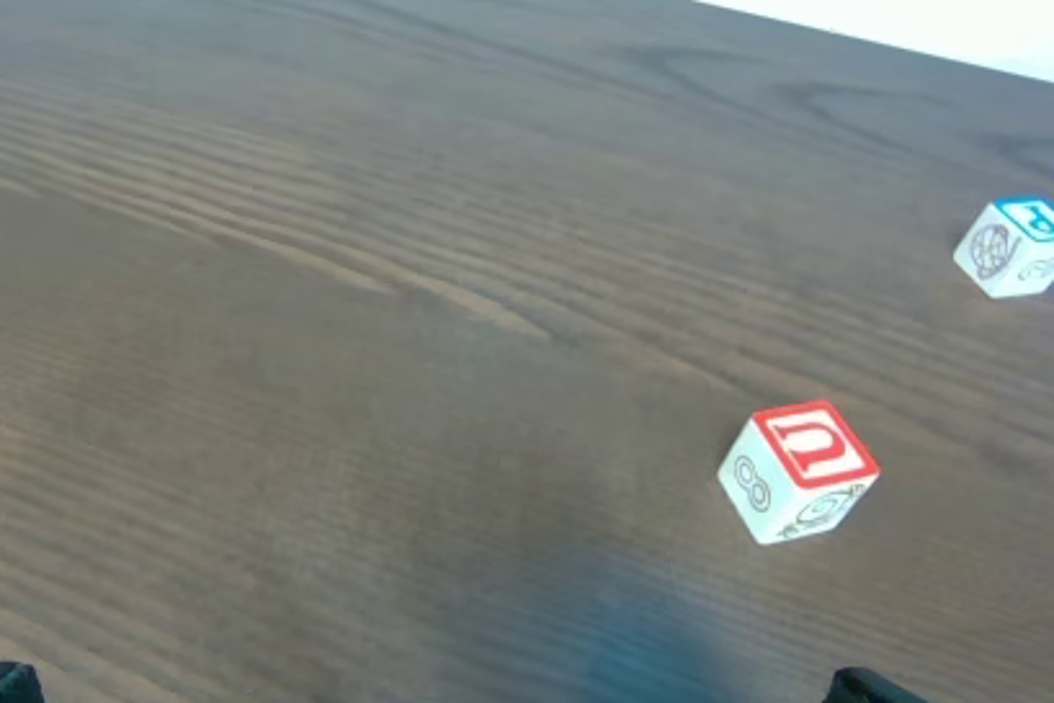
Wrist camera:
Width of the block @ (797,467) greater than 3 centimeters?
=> yes
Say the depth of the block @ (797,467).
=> I'd estimate 249 millimeters.
